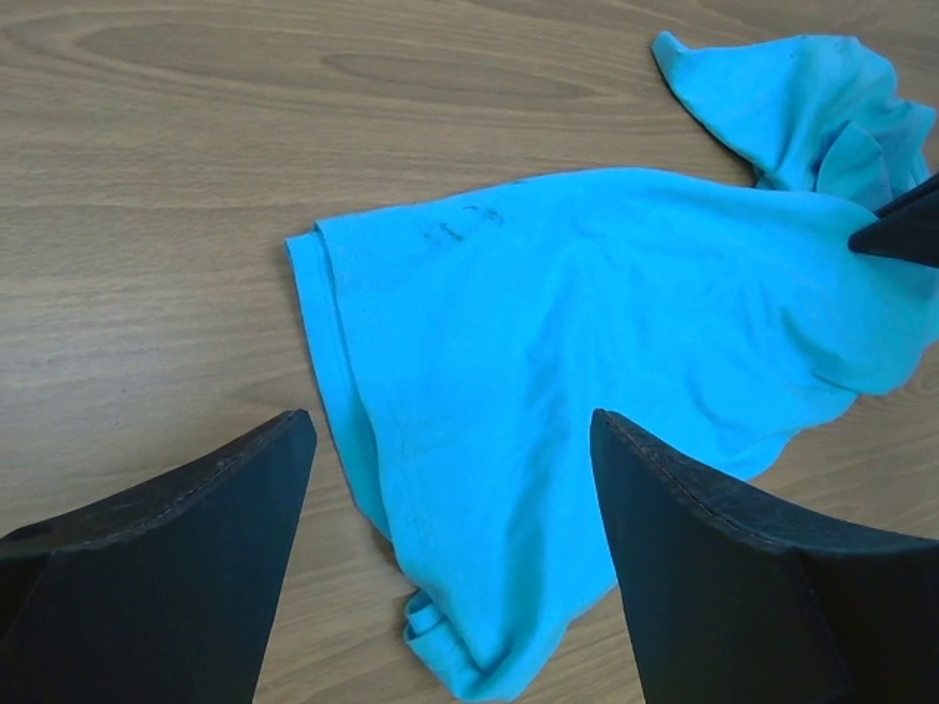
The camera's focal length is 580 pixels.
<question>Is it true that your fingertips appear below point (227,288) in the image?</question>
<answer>Yes.</answer>
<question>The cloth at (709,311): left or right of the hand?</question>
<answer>Going by the photo, right.</answer>
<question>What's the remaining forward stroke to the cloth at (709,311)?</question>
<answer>About 15.3 cm along the axis.</answer>
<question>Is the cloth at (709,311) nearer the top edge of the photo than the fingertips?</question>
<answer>Yes.</answer>
